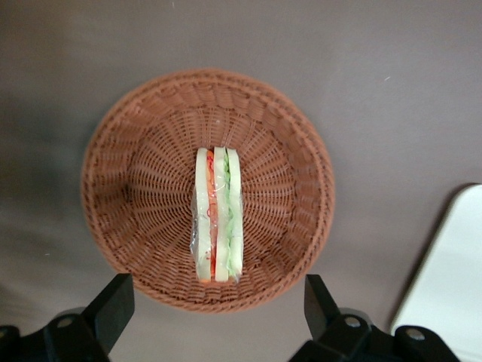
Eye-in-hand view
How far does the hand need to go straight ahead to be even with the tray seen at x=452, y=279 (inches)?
About 8.9 in along the axis.
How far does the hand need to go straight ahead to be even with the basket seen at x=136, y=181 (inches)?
About 8.6 in along the axis.
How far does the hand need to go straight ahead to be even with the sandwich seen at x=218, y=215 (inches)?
About 5.5 in along the axis.
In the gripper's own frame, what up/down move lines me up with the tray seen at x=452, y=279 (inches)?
In the gripper's own frame, the vertical correction needed to align with the tray seen at x=452, y=279 is 4.7 in down.
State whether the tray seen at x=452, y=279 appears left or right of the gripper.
The answer is right.
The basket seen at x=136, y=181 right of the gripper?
No
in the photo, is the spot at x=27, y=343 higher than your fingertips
No.
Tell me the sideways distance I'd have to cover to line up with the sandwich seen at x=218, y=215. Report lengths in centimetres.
Roughly 1.3 cm to the left for the sandwich seen at x=218, y=215.
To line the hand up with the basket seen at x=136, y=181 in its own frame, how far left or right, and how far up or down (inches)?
Aligning the claw with the basket seen at x=136, y=181 in the gripper's frame takes 4.8 in to the left and 0.8 in up.
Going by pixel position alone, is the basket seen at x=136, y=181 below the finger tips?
No.
